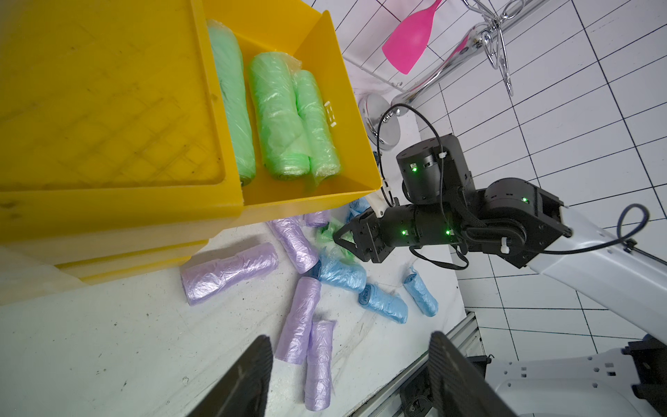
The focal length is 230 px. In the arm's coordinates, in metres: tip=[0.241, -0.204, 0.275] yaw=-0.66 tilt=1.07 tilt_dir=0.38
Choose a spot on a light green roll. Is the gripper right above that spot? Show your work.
Light green roll: pixel (325, 162)
Where the gripper would land: (195, 323)
Offset right in the picture: about 0.045 m
Offset up in the picture: about 0.136 m
Picture right, in the arm's axes = (cos(yaw), sin(yaw)) = (cos(-0.66), sin(-0.66)) = (0.790, -0.613)
Picture up, in the arm's axes = (-sin(yaw), cos(yaw)) = (0.613, 0.790)
Move = offset right * picture right + offset up * picture up = 0.045 * (0.790, -0.613) + 0.136 * (0.613, 0.790) = (0.119, 0.080) m
Goal = tip + move = (0.241, -0.204) + (0.119, 0.080) = (0.360, -0.124) m
Distance to move = sqrt(0.119^2 + 0.080^2) = 0.143 m
Lined up (within 0.02 m)? 0.143 >= 0.02, so no
